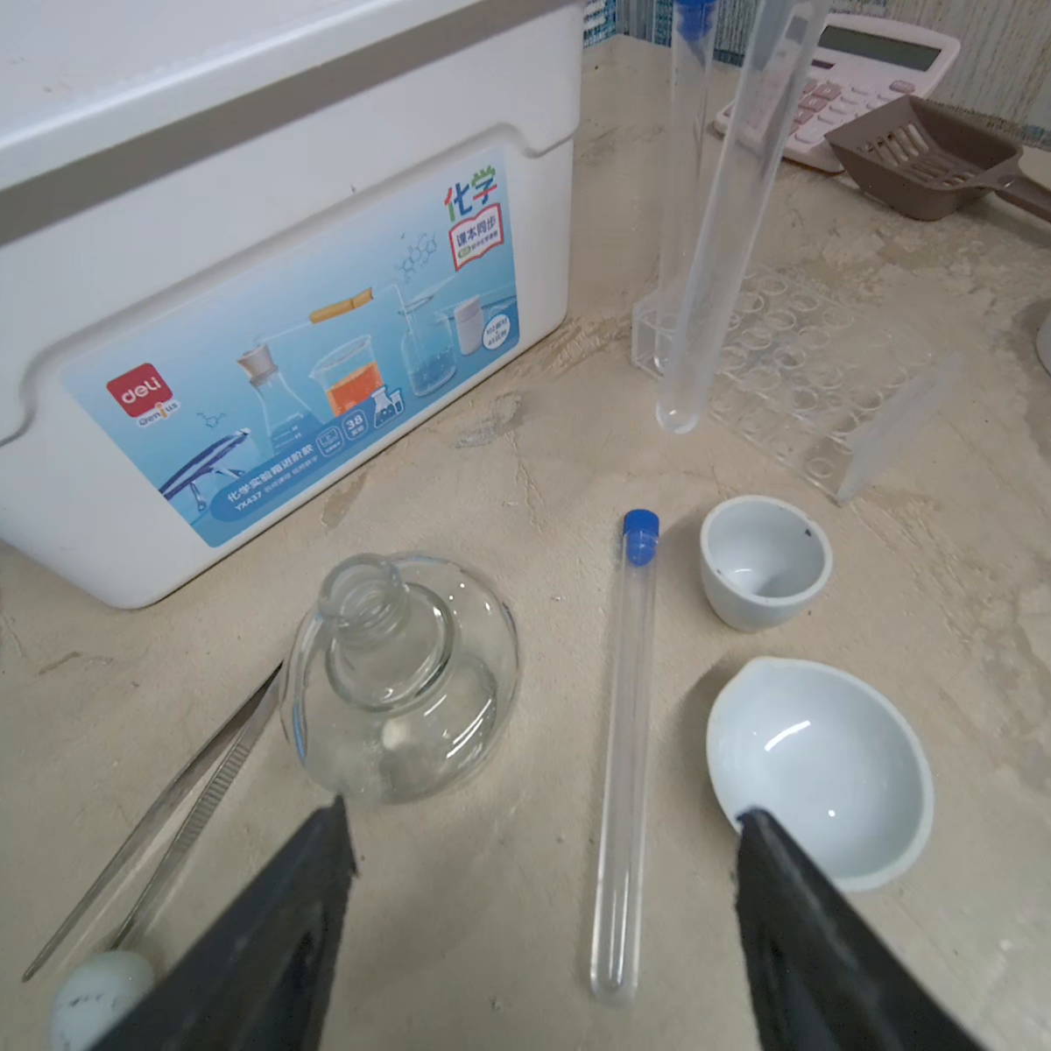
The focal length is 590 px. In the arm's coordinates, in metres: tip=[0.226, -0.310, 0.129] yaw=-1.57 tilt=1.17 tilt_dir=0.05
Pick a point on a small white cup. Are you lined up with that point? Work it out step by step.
Small white cup: pixel (763, 541)
Where the gripper would land if it went straight down: (572, 941)
Error right in the picture ≈ 0.081 m
Error up in the picture ≈ 0.118 m
Picture right, in the arm's axes = (cos(yaw), sin(yaw)) = (cos(-1.57), sin(-1.57)) = (0.001, -1.000)
Picture up, in the arm's axes = (-sin(yaw), cos(yaw)) = (1.000, 0.001)
Move = error right · picture right + error up · picture up = 0.081 · (0.001, -1.000) + 0.118 · (1.000, 0.001) = (0.118, -0.081) m
New position = tip + move = (0.226, -0.310) + (0.118, -0.081) = (0.344, -0.391) m
Distance to move = √(0.118² + (-0.081)²) = 0.143 m
Lined up (within 0.02 m)? 0.143 ≥ 0.02, so no
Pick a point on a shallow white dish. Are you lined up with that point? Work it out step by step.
Shallow white dish: pixel (815, 753)
Where the gripper would land if it went straight down: (572, 941)
Error right in the picture ≈ 0.083 m
Error up in the picture ≈ 0.045 m
Picture right, in the arm's axes = (cos(yaw), sin(yaw)) = (cos(-1.57), sin(-1.57)) = (0.001, -1.000)
Picture up, in the arm's axes = (-sin(yaw), cos(yaw)) = (1.000, 0.001)
Move = error right · picture right + error up · picture up = 0.083 · (0.001, -1.000) + 0.045 · (1.000, 0.001) = (0.045, -0.083) m
New position = tip + move = (0.226, -0.310) + (0.045, -0.083) = (0.271, -0.393) m
Distance to move = √(0.045² + (-0.083)²) = 0.094 m
Lined up (within 0.02 m)? 0.094 ≥ 0.02, so no
